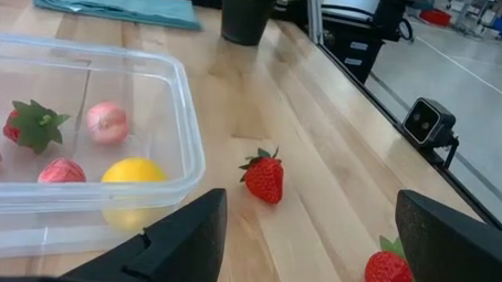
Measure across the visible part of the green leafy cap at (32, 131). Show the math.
Actual span ≈ 3.2 cm
Edge pixels: (26, 147), (44, 107)
Apparent span = √((44 − 26)² + (147 − 107)²) = 44 px
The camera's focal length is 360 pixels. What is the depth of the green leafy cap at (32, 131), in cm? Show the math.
Distance from the camera = focal length × actual span ÷ apparent span = 360 × 3.2 ÷ 44 = 26.2 cm
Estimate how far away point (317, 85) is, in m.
0.525
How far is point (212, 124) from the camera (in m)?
0.372
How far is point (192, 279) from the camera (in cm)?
7.6
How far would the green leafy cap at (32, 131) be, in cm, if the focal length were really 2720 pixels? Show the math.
Distance from the camera = focal length × actual span ÷ apparent span = 2720 × 3.2 ÷ 44 = 197.8 cm
